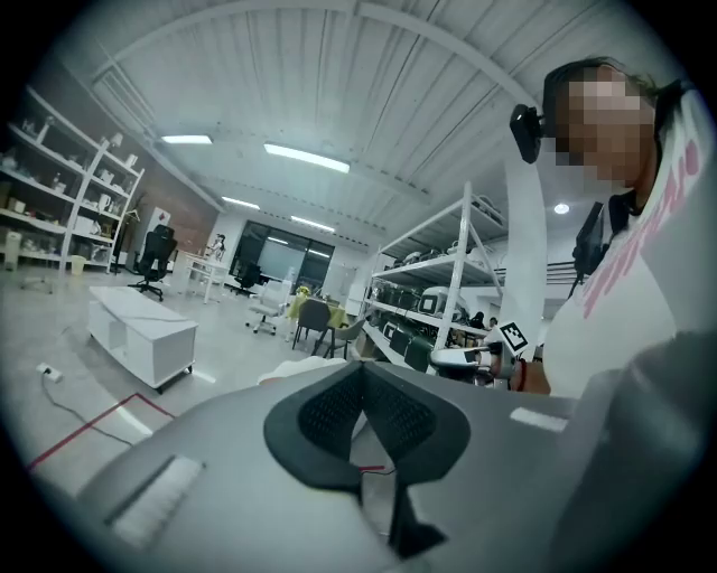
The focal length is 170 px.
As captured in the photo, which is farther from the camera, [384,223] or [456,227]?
[384,223]

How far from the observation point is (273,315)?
246.9 centimetres

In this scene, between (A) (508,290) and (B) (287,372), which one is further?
(B) (287,372)

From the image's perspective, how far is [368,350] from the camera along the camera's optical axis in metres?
2.378

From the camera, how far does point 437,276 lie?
1.606 metres

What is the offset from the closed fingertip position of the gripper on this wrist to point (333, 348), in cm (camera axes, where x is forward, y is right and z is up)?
(164.0, -31.2, -66.3)

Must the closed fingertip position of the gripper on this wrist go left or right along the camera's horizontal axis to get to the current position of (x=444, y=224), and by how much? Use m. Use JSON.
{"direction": "right", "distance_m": 0.740}

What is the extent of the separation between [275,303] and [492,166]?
363.6 cm

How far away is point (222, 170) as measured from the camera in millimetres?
2832

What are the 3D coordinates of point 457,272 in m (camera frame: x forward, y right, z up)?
(0.921, 0.567, 0.060)

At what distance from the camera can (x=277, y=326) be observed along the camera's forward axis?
3.034 m

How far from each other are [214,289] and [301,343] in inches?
106.43

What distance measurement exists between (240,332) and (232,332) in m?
0.128

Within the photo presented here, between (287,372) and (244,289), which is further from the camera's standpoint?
(244,289)

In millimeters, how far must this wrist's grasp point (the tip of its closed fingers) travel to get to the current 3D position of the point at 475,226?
1571

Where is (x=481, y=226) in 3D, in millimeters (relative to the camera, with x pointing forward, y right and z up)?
(1201, 994, 467)

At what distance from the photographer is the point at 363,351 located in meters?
2.354

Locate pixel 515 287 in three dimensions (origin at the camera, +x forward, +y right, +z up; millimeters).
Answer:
(899, 1028, -30)

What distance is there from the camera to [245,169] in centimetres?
277.6

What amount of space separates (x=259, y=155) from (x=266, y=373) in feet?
11.120

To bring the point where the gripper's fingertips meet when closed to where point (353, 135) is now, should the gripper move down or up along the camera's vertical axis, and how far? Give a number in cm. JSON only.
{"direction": "up", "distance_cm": 187.2}

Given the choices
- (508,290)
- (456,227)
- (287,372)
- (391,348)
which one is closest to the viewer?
(508,290)

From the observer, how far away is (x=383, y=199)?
299.6cm

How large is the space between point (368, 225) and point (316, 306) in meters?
2.829

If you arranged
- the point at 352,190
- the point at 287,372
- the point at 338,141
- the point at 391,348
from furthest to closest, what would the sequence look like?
the point at 352,190 > the point at 338,141 > the point at 391,348 > the point at 287,372

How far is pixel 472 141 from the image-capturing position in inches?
50.77

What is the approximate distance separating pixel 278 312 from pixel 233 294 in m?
2.903
